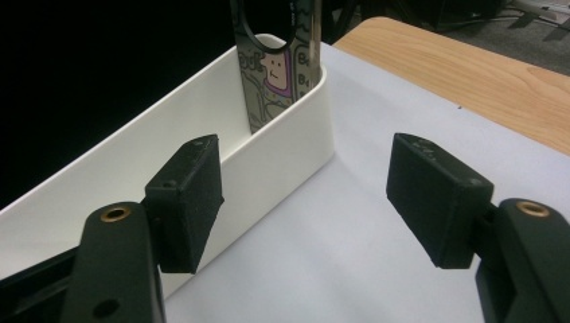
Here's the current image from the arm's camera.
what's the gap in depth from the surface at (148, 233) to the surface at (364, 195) 18.2cm
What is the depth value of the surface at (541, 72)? 29.3cm
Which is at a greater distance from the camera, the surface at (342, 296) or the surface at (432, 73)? the surface at (432, 73)
